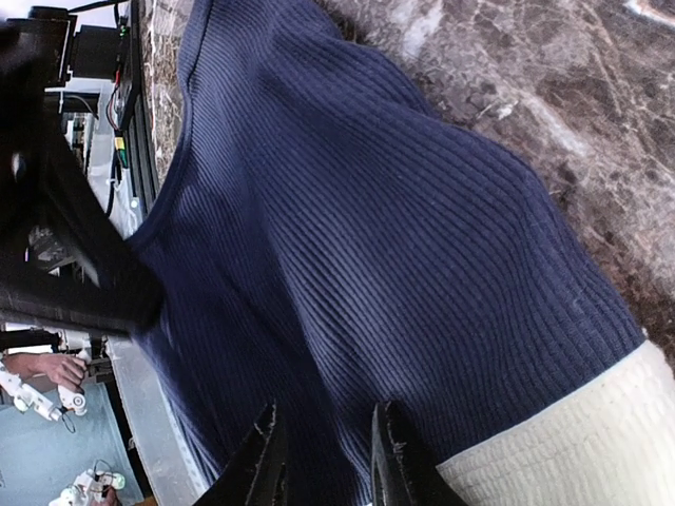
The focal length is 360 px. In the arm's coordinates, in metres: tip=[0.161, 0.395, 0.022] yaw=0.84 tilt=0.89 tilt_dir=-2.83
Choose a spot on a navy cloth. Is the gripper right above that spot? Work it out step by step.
Navy cloth: pixel (352, 252)
Spot straight below the gripper: (347, 427)
Error right in the image ≈ 0.006 m
Error up in the image ≈ 0.052 m
Image right, in the arm's axes = (cos(yaw), sin(yaw)) = (cos(0.84), sin(0.84)) = (0.667, 0.745)
Image up, in the arm's axes = (-sin(yaw), cos(yaw)) = (-0.745, 0.667)
Move = error right × image right + error up × image up = 0.006 × (0.667, 0.745) + 0.052 × (-0.745, 0.667) = (-0.035, 0.039) m
Goal = tip + move = (0.161, 0.395) + (-0.035, 0.039) = (0.126, 0.434) m
Distance to move = √((-0.035)² + 0.039²) = 0.052 m
Lined up (within 0.02 m)? 0.052 ≥ 0.02, so no
